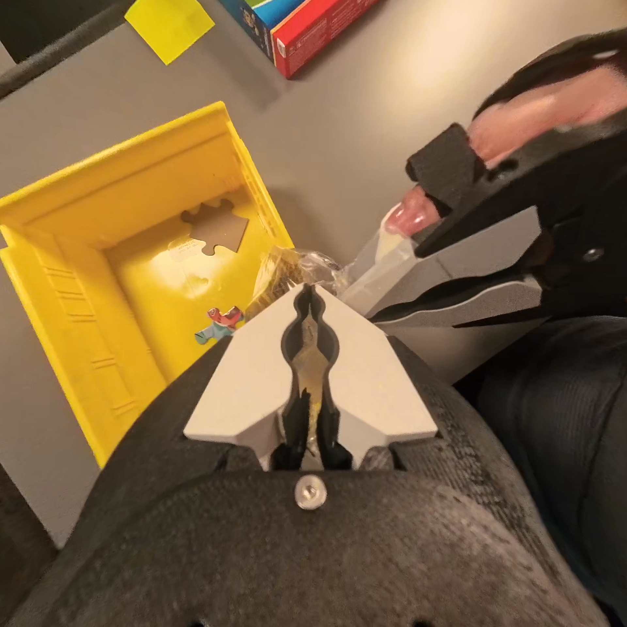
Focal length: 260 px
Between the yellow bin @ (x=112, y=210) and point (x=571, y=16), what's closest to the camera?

The yellow bin @ (x=112, y=210).

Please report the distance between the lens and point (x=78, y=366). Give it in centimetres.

~22.2 centimetres.

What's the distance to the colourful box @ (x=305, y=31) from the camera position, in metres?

~0.280 metres.

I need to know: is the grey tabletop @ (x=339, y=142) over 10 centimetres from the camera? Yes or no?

Yes.

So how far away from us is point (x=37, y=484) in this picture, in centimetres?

~30.5 centimetres.

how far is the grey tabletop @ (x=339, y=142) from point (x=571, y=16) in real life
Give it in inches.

~12.8 inches.

